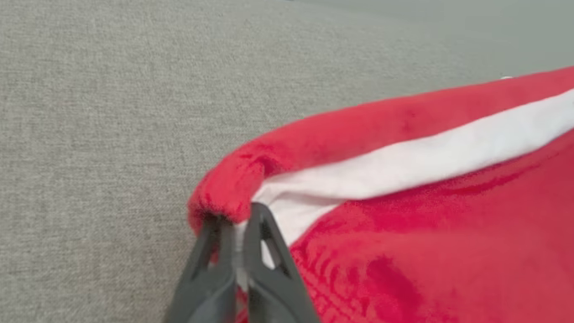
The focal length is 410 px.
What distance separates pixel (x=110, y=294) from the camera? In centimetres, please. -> 12.4
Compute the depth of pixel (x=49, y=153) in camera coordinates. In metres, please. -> 0.149
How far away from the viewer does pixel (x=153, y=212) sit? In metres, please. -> 0.149
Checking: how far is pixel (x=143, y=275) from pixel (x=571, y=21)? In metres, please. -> 1.050
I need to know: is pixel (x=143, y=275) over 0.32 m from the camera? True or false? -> false
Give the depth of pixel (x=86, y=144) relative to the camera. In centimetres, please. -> 15.8
